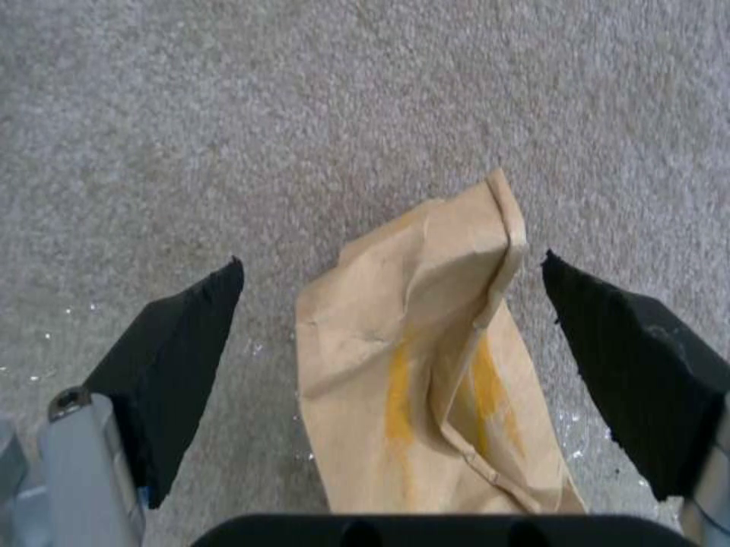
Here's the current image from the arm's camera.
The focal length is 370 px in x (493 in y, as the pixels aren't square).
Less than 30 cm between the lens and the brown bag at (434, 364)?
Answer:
yes
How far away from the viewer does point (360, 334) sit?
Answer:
12.1 cm
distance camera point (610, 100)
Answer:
21.1 cm
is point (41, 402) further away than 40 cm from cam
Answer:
no
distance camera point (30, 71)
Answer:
15.7 cm
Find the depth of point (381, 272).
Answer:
12.2 cm
